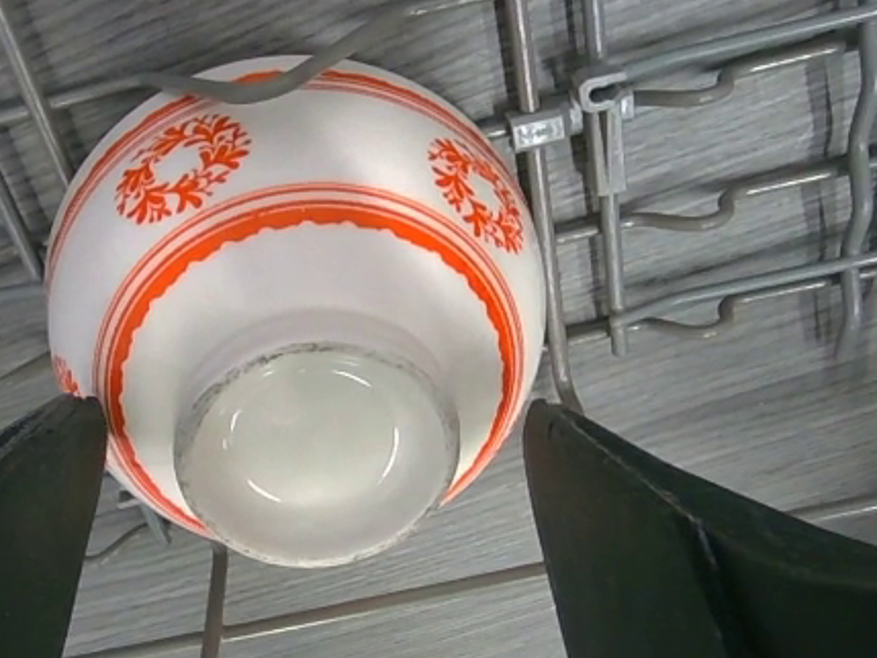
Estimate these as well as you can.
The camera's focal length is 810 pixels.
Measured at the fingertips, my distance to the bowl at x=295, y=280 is 28 mm.
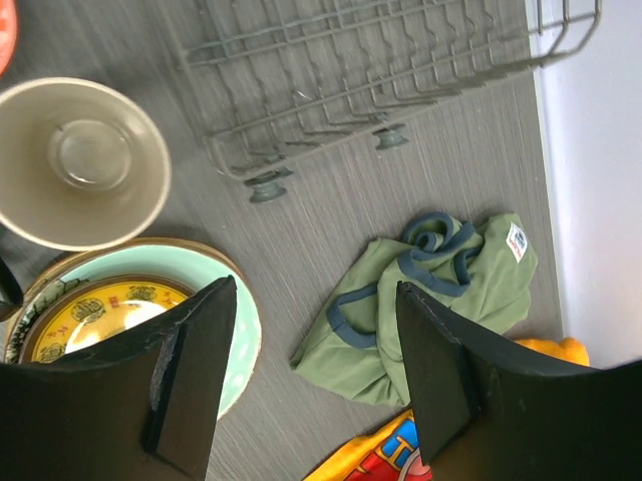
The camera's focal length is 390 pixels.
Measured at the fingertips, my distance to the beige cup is 253 mm.
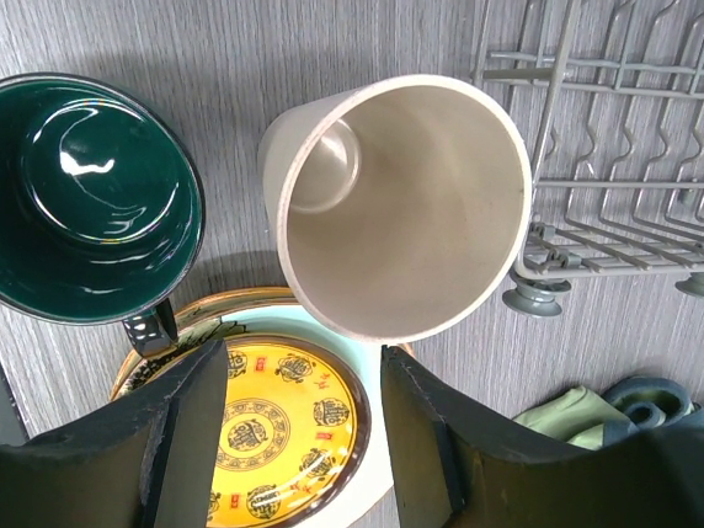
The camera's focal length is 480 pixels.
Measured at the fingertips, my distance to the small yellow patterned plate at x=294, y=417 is 163 mm.
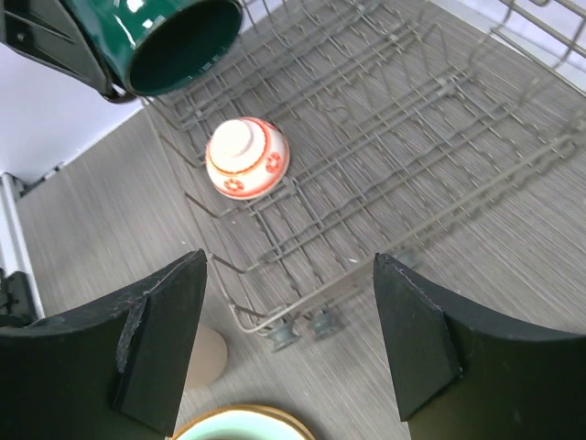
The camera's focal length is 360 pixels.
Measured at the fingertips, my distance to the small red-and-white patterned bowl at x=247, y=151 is 299 mm.
